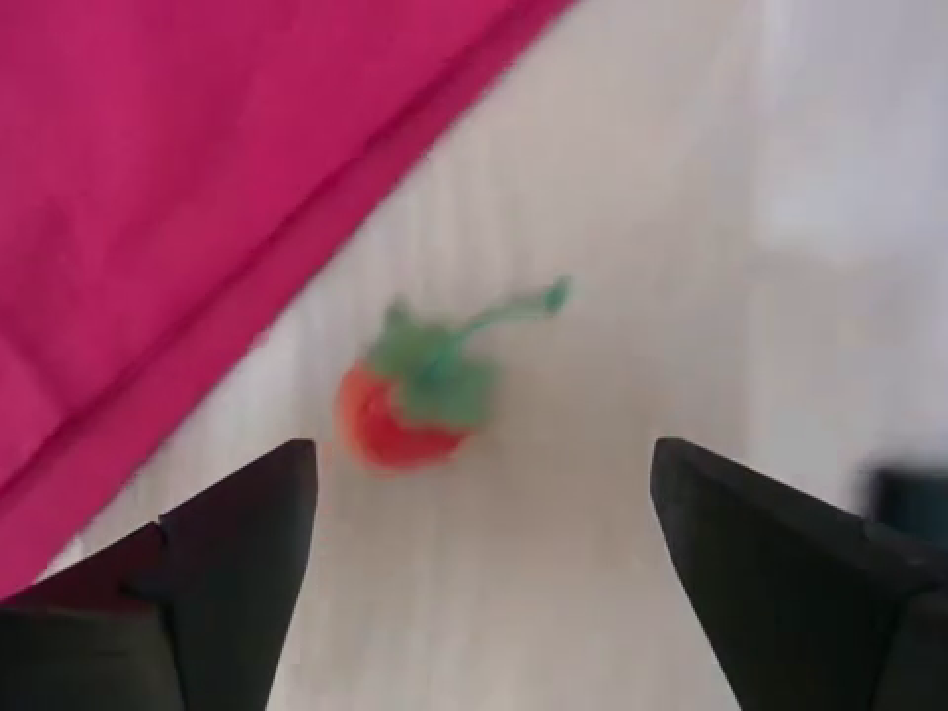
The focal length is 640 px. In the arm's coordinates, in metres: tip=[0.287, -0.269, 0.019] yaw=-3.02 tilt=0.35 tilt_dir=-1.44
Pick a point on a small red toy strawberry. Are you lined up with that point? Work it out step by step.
Small red toy strawberry: at (415, 392)
Going straight down, the gripper lands at: (481, 454)
Error right in the image ≈ -0.013 m
Error up in the image ≈ 0.014 m
Image right, in the arm's axes = (cos(yaw), sin(yaw)) = (cos(-3.02), sin(-3.02)) = (-0.993, -0.121)
Image up, in the arm's axes = (-sin(yaw), cos(yaw)) = (0.121, -0.993)
Move = error right × image right + error up × image up = -0.013 × (-0.993, -0.121) + 0.014 × (0.121, -0.993) = (0.015, -0.012) m
Goal = tip + move = (0.287, -0.269) + (0.015, -0.012) = (0.302, -0.281) m
Distance to move = √(0.015² + (-0.012)²) = 0.019 m
Lined up (within 0.02 m)? 0.019 < 0.02, so yes
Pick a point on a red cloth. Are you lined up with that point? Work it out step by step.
Red cloth: at (91, 168)
Going straight down, the gripper lands at: (481, 454)
Error right in the image ≈ -0.080 m
Error up in the image ≈ 0.060 m
Image right, in the arm's axes = (cos(yaw), sin(yaw)) = (cos(-3.02), sin(-3.02)) = (-0.993, -0.121)
Image up, in the arm's axes = (-sin(yaw), cos(yaw)) = (0.121, -0.993)
Move = error right × image right + error up × image up = -0.080 × (-0.993, -0.121) + 0.060 × (0.121, -0.993) = (0.087, -0.050) m
Goal = tip + move = (0.287, -0.269) + (0.087, -0.050) = (0.374, -0.319) m
Distance to move = √(0.087² + (-0.050)²) = 0.100 m
Lined up (within 0.02 m)? 0.100 ≥ 0.02, so no
